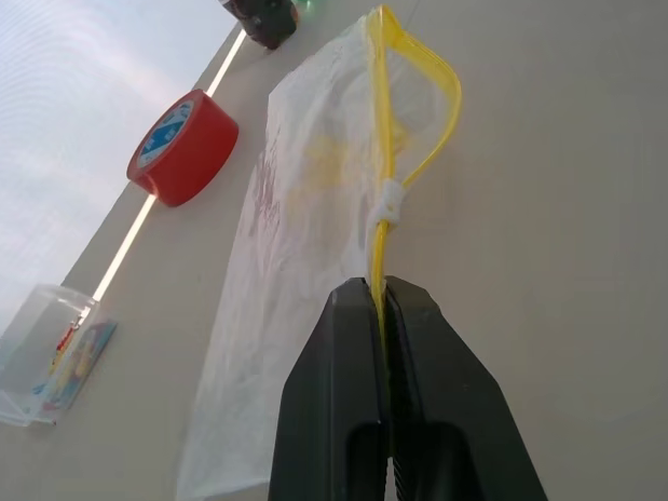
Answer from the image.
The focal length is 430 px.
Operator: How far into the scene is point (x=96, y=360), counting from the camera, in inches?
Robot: Around 12.7 in.
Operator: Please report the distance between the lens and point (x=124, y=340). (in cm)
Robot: Around 31.2 cm.
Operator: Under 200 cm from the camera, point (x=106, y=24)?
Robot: Yes.
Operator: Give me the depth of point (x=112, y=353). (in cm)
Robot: Around 31.4 cm.
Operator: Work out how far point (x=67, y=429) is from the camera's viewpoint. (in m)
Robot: Around 0.291 m.
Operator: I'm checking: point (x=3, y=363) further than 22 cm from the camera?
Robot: Yes.
